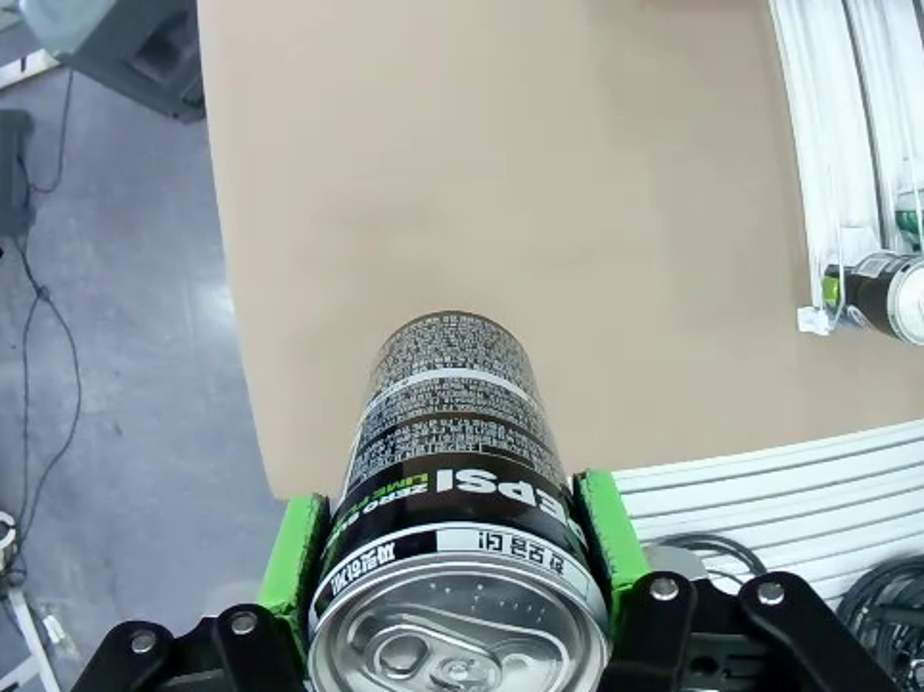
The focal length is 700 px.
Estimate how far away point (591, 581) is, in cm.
11.5
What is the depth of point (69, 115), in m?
1.561
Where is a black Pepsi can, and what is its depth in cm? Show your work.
Position in the image: (443, 457)
Opposite edges: (324, 545), (571, 514)
Size in the image = sqrt((571 - 324)^2 + (545 - 514)^2) = 249 px
Real size ≈ 4.8 cm
Depth = focal length * real size / size in the image = 700 * 4.8 / 249 = 13.5 cm
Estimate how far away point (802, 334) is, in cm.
52.4
